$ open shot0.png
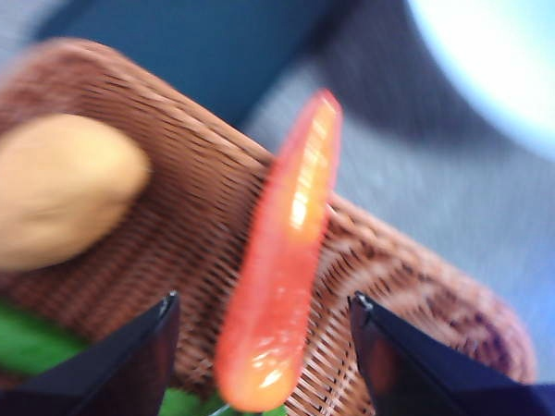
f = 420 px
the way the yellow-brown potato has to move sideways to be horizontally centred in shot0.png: right.
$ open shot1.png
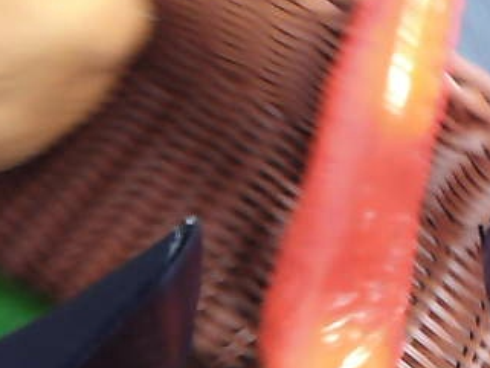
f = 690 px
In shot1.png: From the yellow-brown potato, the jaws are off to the right as seen in the photo.
